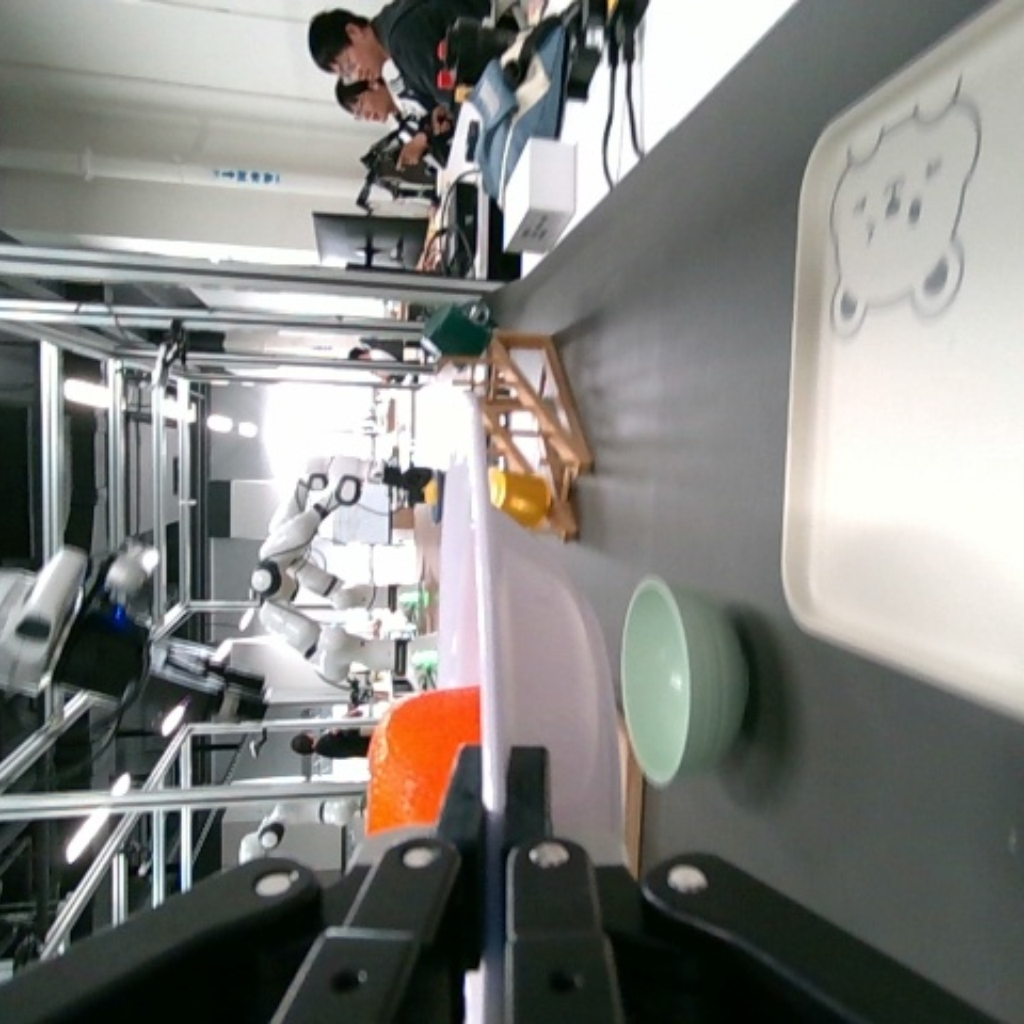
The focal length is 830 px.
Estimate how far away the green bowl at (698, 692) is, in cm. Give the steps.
Physical span ≈ 11.5 cm
Edges: (684, 589), (684, 773)
Apparent span = 773 - 589 = 184 px
Distance from the camera = focal length × physical span / apparent span = 830 × 11.5 / 184 = 51.9 cm
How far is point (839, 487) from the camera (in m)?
0.436
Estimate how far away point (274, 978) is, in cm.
10.8
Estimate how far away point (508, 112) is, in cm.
119.0
